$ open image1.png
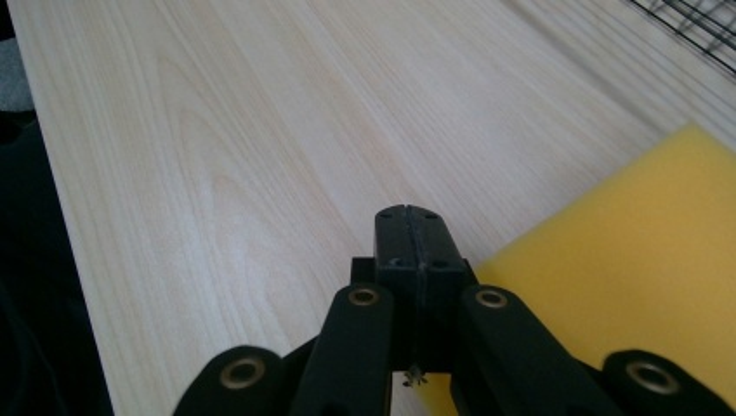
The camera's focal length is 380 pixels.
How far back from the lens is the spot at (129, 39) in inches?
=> 8.1
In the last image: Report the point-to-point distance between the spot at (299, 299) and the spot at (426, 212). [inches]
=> 2.5
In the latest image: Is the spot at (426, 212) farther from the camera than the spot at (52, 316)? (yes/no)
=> no
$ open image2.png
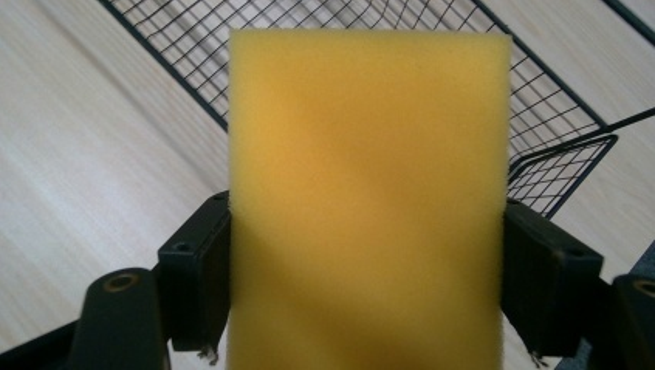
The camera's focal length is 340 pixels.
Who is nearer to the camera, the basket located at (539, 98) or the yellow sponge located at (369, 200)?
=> yellow sponge
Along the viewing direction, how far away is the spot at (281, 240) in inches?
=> 3.1
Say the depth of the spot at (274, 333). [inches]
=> 3.2
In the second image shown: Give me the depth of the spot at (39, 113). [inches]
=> 9.0
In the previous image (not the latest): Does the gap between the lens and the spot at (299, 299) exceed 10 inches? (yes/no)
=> no
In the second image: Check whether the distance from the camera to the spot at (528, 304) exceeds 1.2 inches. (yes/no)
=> yes
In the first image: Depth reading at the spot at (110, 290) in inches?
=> 6.0
